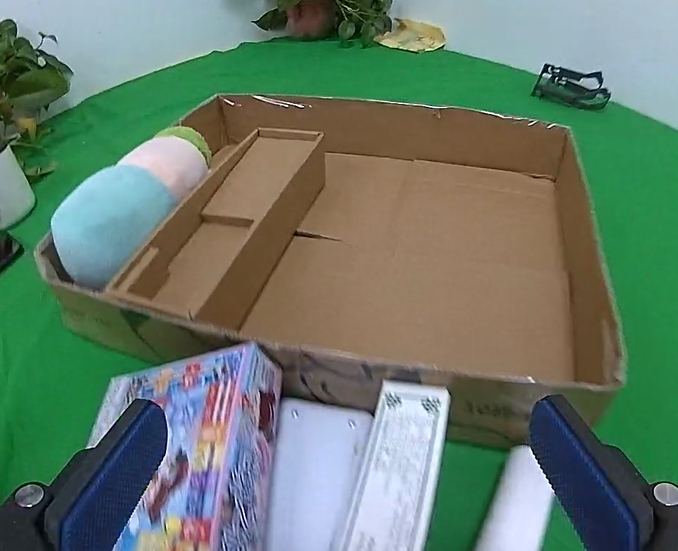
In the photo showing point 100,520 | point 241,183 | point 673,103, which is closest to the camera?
point 100,520

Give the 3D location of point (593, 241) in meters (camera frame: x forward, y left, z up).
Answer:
(0.286, -0.189, 0.024)

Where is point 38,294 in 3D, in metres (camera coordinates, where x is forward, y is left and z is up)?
(0.388, 0.320, -0.021)

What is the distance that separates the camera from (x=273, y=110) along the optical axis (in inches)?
20.83

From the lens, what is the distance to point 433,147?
1.615 ft

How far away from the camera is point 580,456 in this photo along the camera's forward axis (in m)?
0.076

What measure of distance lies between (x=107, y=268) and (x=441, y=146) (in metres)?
0.379

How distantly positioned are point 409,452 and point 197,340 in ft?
0.481

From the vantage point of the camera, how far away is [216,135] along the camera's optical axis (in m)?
0.540

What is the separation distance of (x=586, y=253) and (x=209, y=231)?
310 mm

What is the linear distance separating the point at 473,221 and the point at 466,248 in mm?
41

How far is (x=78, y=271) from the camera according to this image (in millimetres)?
307

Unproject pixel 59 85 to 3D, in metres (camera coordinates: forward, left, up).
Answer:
(0.648, 0.530, 0.355)

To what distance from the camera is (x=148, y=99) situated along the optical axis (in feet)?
2.759

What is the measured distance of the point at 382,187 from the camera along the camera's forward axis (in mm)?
466

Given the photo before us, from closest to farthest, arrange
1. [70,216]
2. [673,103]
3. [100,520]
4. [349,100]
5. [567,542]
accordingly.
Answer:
[100,520], [567,542], [70,216], [349,100], [673,103]

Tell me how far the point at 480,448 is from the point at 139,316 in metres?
0.238

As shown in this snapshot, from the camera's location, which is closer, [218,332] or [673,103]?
[218,332]

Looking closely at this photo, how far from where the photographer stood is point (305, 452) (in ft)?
0.777

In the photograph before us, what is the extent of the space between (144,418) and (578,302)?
1.020 ft

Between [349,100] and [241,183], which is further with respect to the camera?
[349,100]

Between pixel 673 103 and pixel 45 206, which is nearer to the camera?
pixel 45 206

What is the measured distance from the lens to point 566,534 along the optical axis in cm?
20.1
